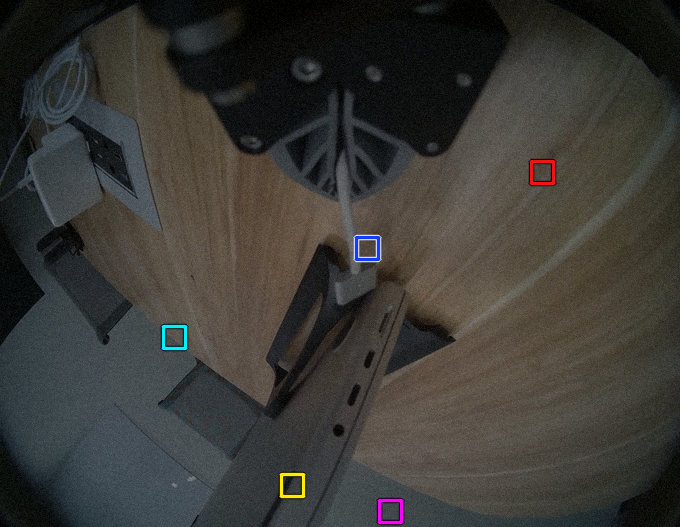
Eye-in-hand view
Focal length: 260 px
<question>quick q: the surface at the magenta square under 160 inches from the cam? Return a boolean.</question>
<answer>true</answer>
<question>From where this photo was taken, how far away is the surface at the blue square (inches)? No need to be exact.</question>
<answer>6</answer>
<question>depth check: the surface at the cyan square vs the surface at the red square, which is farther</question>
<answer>surface at the cyan square</answer>
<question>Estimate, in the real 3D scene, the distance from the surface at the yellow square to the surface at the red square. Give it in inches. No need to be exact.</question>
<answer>5</answer>
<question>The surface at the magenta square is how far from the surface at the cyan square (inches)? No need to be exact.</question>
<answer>87</answer>
